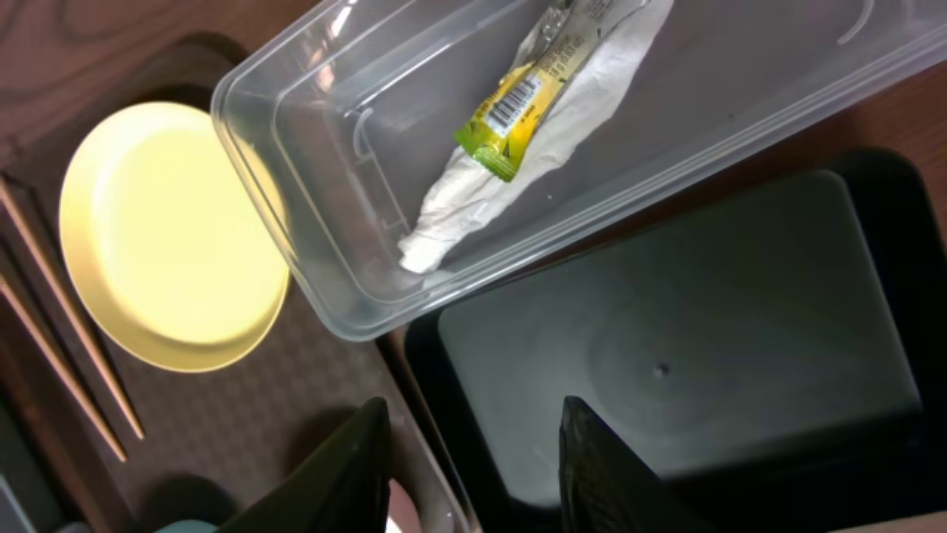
- In the photo, does the black tray seen at column 855, row 475 lie right or left of the yellow plate seen at column 179, row 273?
= right
- Toward the yellow plate seen at column 179, row 273: must the white napkin seen at column 468, row 199 shift left or right in the frame?
= left
- Say the robot moves its gripper 7 cm forward in the direction it's pointing. Would the fingertips end up past where they'd be level with the black tray seen at column 855, row 475?
= no
- quick one: in the image, would the black tray seen at column 855, row 475 go down or up to get to the yellow plate seen at column 179, row 273?
= up
